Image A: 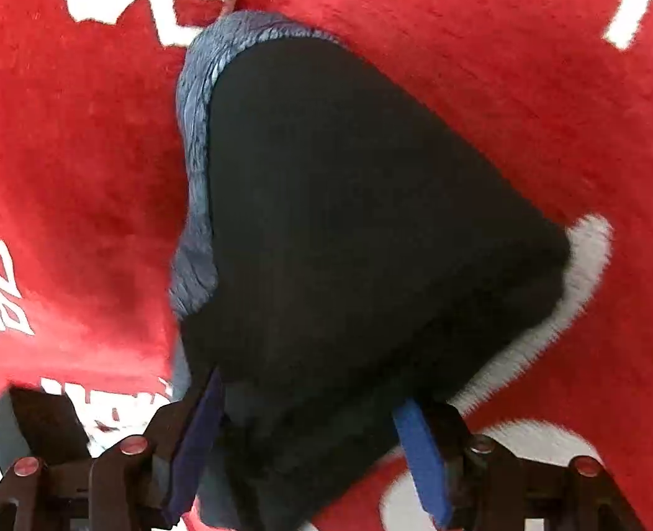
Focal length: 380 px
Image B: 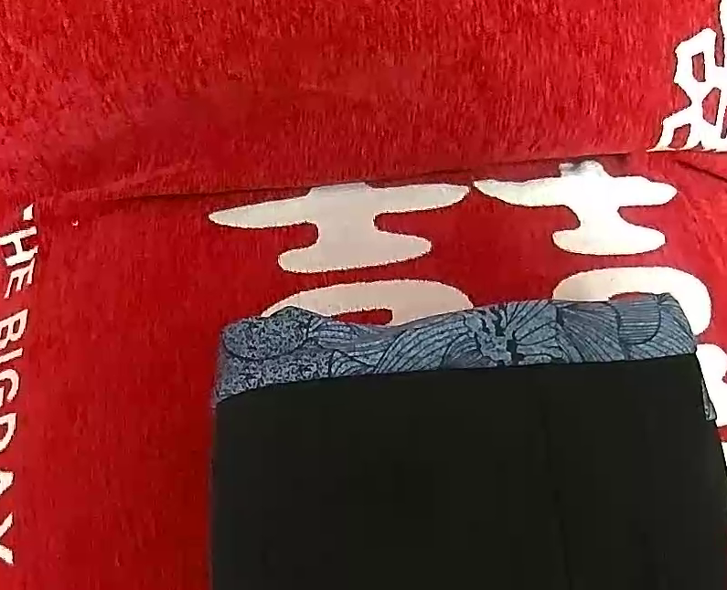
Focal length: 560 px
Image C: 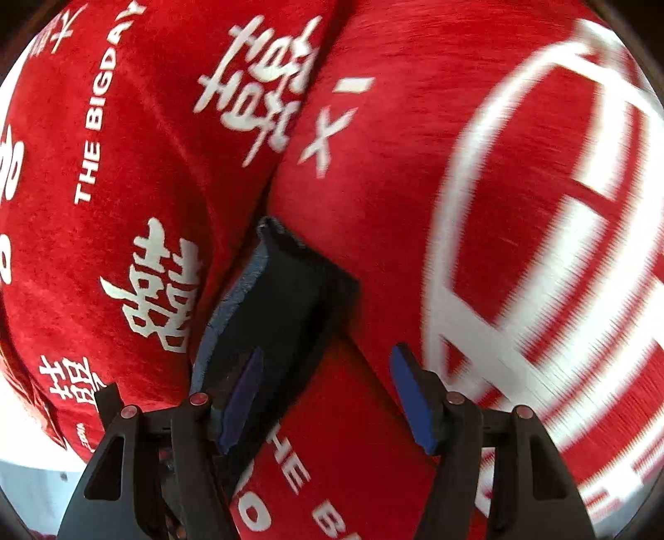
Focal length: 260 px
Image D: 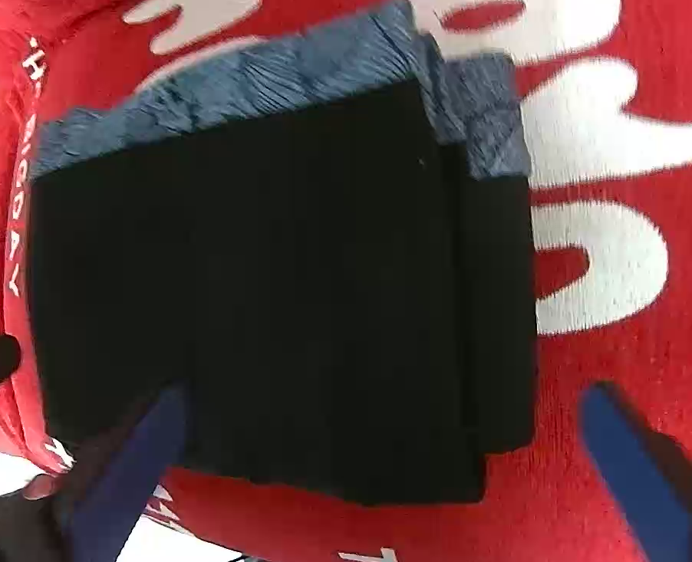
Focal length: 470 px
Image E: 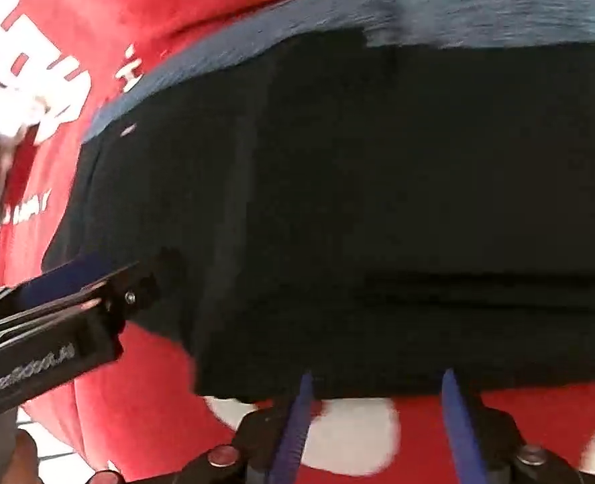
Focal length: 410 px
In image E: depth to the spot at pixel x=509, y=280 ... 128 mm.
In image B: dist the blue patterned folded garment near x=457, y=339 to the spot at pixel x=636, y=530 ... 117 mm.
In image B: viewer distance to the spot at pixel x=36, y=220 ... 352 mm.
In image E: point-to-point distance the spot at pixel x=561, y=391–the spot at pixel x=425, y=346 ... 54 mm.
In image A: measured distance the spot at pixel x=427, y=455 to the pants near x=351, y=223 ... 65 mm.
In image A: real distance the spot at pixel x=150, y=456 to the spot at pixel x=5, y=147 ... 255 mm.
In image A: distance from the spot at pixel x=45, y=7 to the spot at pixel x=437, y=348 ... 260 mm.
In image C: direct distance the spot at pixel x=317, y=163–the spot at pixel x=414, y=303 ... 139 mm.
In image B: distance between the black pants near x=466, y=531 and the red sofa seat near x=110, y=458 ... 193 mm.
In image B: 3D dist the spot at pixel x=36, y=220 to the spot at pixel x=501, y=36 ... 330 mm.
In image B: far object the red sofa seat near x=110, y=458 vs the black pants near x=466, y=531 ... The red sofa seat.
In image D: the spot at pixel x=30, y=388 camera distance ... 354 mm.
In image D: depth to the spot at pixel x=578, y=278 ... 175 mm.
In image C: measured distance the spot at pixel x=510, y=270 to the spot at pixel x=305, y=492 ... 211 mm.
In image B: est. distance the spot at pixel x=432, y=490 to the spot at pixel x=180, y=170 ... 254 mm.
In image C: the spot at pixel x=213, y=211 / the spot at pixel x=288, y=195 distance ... 96 mm.
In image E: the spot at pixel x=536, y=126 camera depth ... 130 mm.
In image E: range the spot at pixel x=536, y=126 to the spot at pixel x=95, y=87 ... 472 mm.
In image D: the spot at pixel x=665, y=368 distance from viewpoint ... 160 mm.
